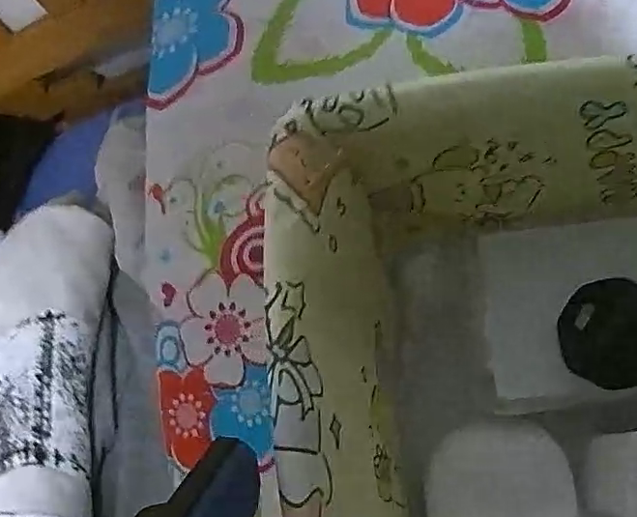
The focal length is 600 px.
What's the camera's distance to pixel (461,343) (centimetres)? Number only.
19.4
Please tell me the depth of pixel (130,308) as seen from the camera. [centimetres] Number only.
46.1
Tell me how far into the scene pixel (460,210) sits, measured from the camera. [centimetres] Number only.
16.3
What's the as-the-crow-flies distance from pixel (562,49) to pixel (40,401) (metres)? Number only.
0.392
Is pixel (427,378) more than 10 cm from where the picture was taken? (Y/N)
Y
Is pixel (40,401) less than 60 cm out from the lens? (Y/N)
Y
